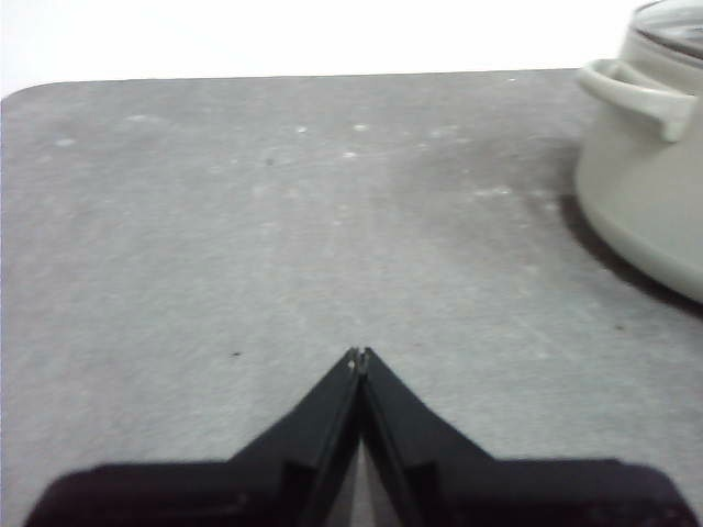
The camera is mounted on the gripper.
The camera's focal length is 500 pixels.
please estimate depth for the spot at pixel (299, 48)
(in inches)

25.9 in

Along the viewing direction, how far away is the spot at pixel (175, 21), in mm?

621 mm

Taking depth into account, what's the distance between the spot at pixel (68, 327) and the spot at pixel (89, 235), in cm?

9.9 cm

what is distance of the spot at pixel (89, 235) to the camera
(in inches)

14.4 in

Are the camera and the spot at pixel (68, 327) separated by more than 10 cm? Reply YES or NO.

YES

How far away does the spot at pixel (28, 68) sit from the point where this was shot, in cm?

63.2 cm

